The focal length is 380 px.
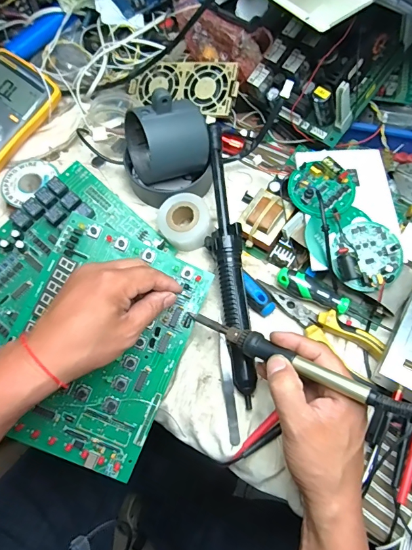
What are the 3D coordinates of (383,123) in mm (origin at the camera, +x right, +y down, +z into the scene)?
(210, -179, 454)

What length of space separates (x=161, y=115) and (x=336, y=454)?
0.352 m

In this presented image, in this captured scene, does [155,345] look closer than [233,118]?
Yes

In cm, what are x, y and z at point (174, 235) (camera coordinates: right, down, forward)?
(-3.5, -4.5, 43.5)

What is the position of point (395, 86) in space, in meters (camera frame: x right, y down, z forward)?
(0.217, -0.216, 0.440)

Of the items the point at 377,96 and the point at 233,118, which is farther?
the point at 233,118

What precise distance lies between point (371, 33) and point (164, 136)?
0.242 metres

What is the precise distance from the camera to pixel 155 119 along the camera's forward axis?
1.306 ft

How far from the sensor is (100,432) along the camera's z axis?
0.366m

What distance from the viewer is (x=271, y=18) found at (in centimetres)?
43.8

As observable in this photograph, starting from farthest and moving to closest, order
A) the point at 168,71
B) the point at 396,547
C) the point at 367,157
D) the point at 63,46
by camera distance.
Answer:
the point at 63,46 → the point at 168,71 → the point at 367,157 → the point at 396,547

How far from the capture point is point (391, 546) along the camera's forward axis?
1.152 ft

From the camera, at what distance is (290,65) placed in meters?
0.437

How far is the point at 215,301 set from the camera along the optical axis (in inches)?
16.89

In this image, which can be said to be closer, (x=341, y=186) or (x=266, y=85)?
(x=341, y=186)

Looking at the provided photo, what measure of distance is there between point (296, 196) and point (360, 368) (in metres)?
0.193

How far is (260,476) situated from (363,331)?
0.175m

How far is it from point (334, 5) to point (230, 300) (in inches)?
11.34

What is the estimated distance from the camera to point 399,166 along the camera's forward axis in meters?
0.458

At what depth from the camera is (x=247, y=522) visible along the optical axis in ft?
1.841

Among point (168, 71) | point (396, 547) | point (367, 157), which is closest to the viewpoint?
point (396, 547)

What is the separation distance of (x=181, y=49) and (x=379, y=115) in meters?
0.258

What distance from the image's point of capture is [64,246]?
0.382m
